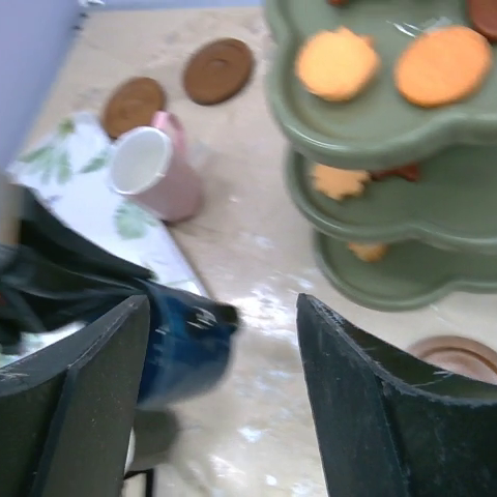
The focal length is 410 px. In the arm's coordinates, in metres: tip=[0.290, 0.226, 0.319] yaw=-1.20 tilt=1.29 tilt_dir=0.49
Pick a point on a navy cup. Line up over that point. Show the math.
Navy cup: at (185, 343)
Where the gripper would land: (336, 377)
Error right in the picture ≈ -0.065 m
Error up in the picture ≈ 0.006 m
Picture right, in the arm's axes = (cos(yaw), sin(yaw)) = (cos(-1.20), sin(-1.20)) = (0.362, -0.932)
Picture up, in the arm's axes = (-sin(yaw), cos(yaw)) = (0.932, 0.362)
Move = error right * picture right + error up * picture up = -0.065 * (0.362, -0.932) + 0.006 * (0.932, 0.362) = (-0.018, 0.063) m
New position = tip + move = (0.290, 0.226) + (-0.018, 0.063) = (0.272, 0.289) m
Distance to move = sqrt((-0.018)^2 + 0.063^2) = 0.066 m
Lined up to begin with (within 0.02 m)? 0.066 >= 0.02, so no
